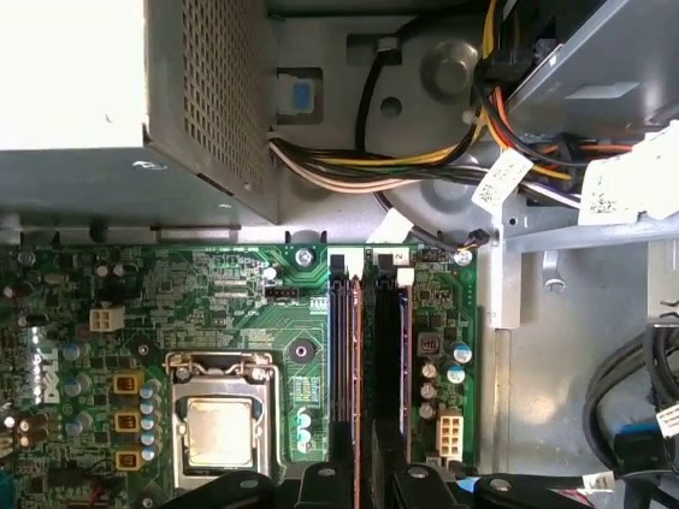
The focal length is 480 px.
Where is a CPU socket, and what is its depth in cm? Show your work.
Pixel: (222, 390)
Endpoints: (172, 421), (274, 413)
Apparent span = √((274 - 172)² + (421 - 413)²) = 102 px
Actual span ≈ 4.8 cm
Distance = focal length · actual span / apparent span = 480 · 4.8 / 102 = 22.6 cm
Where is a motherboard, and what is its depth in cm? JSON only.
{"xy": [141, 372], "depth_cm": 22.3}
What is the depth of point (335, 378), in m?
0.21
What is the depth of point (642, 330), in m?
0.23
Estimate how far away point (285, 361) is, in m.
0.22
